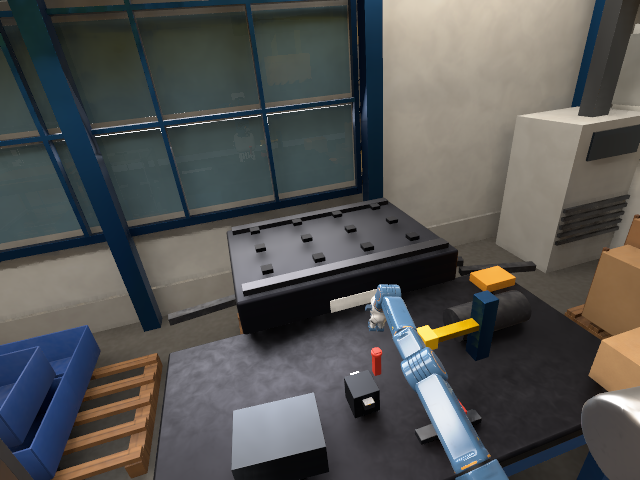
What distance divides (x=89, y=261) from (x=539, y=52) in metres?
5.01

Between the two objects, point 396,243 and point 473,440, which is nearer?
point 473,440

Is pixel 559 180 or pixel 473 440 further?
pixel 559 180

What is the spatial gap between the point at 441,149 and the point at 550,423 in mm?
3006

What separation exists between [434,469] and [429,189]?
10.427 ft

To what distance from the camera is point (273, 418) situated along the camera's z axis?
1.37 m

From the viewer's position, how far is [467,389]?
1598 mm

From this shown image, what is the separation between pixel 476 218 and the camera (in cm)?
434.7

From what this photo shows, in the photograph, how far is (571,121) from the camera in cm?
321.9

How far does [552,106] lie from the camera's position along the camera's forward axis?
13.189ft

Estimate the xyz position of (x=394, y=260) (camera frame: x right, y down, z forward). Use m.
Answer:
(0.473, 0.130, 2.207)

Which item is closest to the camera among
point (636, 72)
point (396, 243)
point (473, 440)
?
point (473, 440)

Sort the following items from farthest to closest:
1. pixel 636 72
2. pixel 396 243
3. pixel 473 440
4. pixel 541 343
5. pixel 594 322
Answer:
pixel 636 72 → pixel 594 322 → pixel 396 243 → pixel 541 343 → pixel 473 440

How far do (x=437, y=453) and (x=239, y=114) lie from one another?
2759 mm

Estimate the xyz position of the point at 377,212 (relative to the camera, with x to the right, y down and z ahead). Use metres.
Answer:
(0.482, -0.230, 2.910)

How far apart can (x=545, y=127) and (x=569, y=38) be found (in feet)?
3.92

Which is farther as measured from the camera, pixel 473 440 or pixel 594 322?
pixel 594 322

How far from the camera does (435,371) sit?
88.6 cm

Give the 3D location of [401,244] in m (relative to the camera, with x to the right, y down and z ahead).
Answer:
(0.561, 0.031, 2.389)

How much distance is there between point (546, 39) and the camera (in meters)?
3.65

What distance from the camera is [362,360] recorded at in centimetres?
180.3

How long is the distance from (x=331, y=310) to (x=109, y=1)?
2721 millimetres

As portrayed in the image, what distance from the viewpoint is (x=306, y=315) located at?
212.4 centimetres
